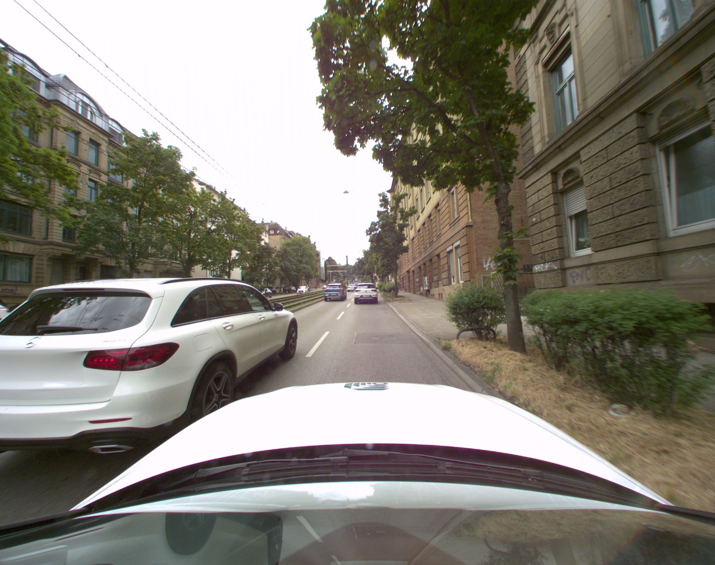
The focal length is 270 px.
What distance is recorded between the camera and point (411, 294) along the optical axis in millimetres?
28020

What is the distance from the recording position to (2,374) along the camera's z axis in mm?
1353

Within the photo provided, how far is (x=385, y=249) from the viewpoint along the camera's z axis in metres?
23.0

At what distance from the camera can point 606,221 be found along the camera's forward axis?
18.8 ft

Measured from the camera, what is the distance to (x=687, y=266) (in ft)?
14.5

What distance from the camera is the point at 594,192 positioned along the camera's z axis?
6.04 metres

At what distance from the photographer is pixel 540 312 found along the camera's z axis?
10.00 ft

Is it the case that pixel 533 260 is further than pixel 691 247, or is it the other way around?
pixel 533 260

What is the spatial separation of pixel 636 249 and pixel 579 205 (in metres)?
2.17

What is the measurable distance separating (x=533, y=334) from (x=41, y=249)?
29980 millimetres

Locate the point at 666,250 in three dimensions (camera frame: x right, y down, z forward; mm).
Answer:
(5365, -539, 4722)

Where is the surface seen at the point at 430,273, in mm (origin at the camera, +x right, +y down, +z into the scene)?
(5371, -554, 21176)

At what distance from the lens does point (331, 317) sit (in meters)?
12.0

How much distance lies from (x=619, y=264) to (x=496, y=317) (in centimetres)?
285

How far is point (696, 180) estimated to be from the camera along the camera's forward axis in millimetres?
4614

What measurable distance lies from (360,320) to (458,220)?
8037mm

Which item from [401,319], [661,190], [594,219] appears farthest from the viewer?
[401,319]

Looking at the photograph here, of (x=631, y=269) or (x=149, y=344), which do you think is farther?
(x=631, y=269)

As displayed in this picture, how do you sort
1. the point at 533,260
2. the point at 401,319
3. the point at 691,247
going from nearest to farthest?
the point at 691,247 < the point at 533,260 < the point at 401,319

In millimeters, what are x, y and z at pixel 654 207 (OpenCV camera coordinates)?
(5399, -1332, 4944)

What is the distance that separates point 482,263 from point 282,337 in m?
10.9

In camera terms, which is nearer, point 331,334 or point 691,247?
point 691,247

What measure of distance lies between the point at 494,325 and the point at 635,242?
3075mm
